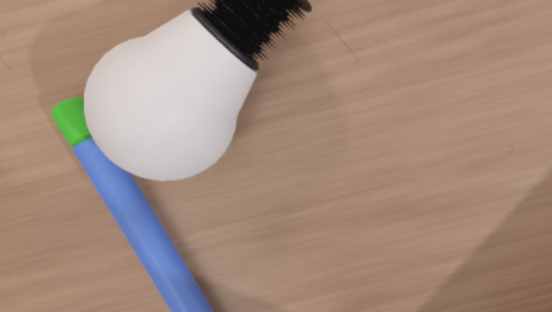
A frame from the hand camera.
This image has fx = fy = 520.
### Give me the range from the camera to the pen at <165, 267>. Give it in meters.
I'd say 0.121 meters.

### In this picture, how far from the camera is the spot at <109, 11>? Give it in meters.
It's about 0.127 meters away.

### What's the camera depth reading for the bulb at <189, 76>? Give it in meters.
The camera is 0.100 meters from the bulb at <189, 76>.

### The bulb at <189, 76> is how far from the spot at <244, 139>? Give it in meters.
About 0.028 meters apart.

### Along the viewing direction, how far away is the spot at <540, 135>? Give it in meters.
The spot at <540, 135> sits about 0.112 meters away.

